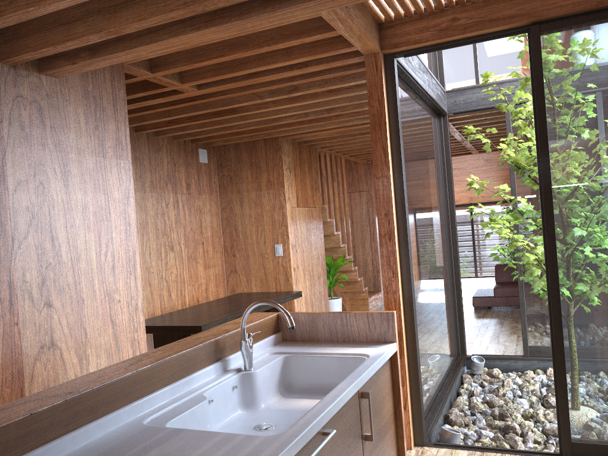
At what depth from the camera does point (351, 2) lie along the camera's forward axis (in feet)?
6.06

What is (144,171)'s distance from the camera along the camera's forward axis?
189 inches

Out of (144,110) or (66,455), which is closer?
(66,455)

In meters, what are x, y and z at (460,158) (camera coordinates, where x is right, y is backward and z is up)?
(2.72, -9.70, 1.34)

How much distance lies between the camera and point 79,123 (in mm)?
2526

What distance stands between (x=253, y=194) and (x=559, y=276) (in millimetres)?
3613

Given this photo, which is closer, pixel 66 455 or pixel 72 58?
pixel 66 455

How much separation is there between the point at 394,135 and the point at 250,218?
117 inches

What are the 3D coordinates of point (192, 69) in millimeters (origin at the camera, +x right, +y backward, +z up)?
(-757, -3304, 1012)

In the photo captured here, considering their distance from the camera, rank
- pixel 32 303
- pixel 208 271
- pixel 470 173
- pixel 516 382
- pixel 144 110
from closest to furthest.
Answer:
pixel 32 303
pixel 144 110
pixel 516 382
pixel 208 271
pixel 470 173

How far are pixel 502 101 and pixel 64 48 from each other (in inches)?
150

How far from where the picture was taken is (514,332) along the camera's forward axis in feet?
19.0

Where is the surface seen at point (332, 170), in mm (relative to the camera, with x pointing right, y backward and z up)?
(332, -8927, 1023)

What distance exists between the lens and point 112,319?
2.63 metres

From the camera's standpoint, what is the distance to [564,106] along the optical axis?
2.69 metres

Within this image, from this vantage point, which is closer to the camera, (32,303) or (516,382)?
(32,303)

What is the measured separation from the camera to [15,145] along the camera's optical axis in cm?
221

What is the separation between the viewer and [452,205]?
16.2 feet

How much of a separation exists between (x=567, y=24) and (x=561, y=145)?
61cm

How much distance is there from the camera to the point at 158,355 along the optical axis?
1.77m

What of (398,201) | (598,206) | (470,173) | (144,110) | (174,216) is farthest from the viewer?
(470,173)

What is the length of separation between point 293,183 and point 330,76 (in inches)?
94.5

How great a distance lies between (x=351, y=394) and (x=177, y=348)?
24.9 inches
